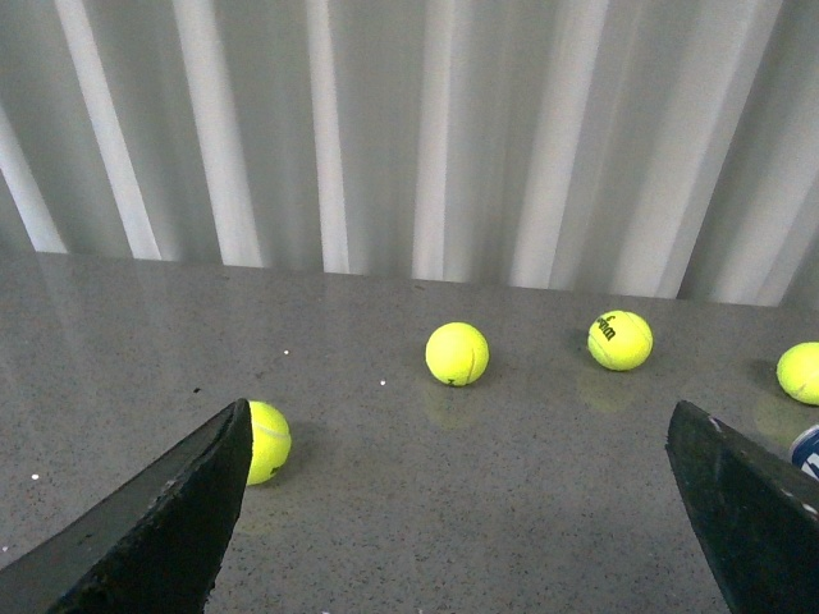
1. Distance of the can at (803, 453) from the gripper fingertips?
~39.6 centimetres
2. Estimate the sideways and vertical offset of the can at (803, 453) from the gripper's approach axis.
28.0 centimetres to the right and 20.4 centimetres down
